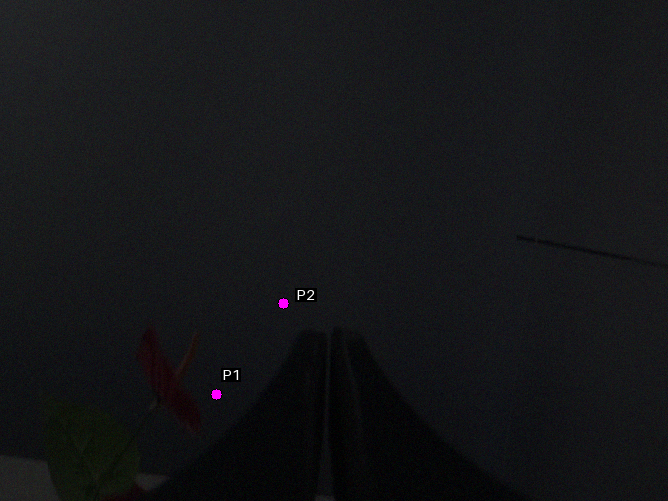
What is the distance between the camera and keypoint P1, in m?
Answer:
0.911 m.
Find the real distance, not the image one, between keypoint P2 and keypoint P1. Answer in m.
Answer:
0.196 m.
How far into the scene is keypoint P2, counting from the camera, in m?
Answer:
0.929 m.
